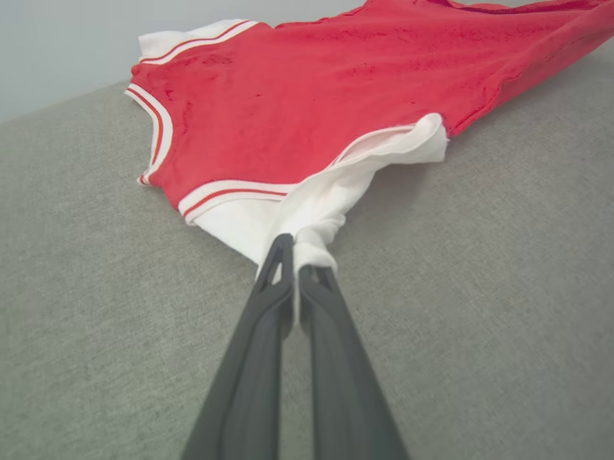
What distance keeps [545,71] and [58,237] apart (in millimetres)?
396

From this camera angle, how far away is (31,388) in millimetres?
154

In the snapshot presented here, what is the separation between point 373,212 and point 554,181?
13.4cm

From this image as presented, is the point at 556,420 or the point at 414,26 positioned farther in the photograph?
the point at 414,26

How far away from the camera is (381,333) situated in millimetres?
165

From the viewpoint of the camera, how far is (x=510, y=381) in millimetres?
154

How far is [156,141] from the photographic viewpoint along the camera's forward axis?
0.813 ft

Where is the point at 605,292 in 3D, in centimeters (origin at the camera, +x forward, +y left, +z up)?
(17.6, -17.6, -3.7)

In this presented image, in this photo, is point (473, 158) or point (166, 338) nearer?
point (166, 338)

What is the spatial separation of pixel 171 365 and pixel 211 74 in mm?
263

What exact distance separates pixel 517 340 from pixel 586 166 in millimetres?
154

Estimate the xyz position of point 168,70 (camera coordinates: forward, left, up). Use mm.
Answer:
(306, 140, 161)

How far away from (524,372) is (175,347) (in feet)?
0.587

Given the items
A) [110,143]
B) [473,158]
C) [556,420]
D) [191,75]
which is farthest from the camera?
[191,75]

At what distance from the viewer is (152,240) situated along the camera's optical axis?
0.198m

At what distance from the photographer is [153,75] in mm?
304

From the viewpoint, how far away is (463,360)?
158 millimetres

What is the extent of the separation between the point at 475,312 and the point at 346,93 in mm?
201

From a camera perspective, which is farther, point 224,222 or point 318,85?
point 318,85

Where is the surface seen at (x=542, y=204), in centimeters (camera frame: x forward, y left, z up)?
(20.3, -15.8, 1.7)

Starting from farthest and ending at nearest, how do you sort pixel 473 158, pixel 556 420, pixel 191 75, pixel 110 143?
pixel 191 75, pixel 110 143, pixel 473 158, pixel 556 420

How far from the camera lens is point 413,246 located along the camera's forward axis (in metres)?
0.189

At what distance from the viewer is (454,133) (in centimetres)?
23.1
